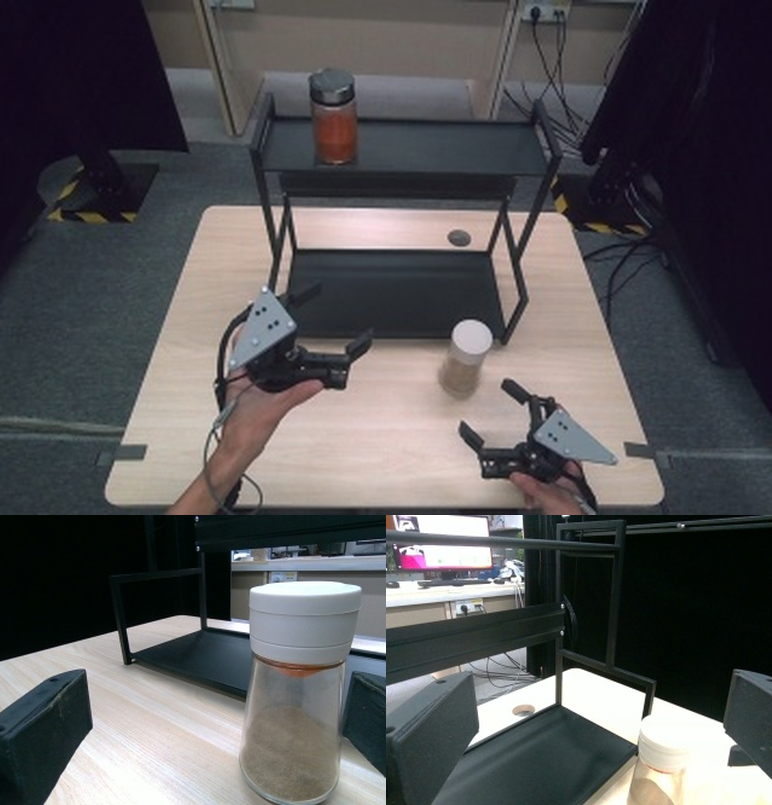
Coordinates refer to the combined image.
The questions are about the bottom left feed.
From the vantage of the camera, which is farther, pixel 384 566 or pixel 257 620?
pixel 384 566

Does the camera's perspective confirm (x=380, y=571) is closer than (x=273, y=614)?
No

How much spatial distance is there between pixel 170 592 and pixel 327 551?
1.010m

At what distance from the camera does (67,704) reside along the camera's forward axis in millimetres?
77

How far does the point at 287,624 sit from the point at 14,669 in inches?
18.10

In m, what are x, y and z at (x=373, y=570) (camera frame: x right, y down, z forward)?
(0.938, -0.468, 1.363)

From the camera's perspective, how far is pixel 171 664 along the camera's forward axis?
37.7 centimetres

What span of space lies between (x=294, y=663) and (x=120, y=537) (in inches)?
59.80

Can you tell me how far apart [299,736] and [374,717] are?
0.263 feet

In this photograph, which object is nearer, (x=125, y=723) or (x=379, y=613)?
(x=125, y=723)

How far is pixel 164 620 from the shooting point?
2.274 feet

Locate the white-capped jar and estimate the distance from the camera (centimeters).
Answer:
(294,690), 15.2 centimeters

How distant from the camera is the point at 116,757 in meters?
0.223

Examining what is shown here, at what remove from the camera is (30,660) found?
46.7cm

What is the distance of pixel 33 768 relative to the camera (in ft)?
0.207

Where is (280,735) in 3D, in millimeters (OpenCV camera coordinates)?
(54, 46, 161)

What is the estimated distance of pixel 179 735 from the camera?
0.247 metres

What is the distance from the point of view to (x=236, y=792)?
7.29 inches
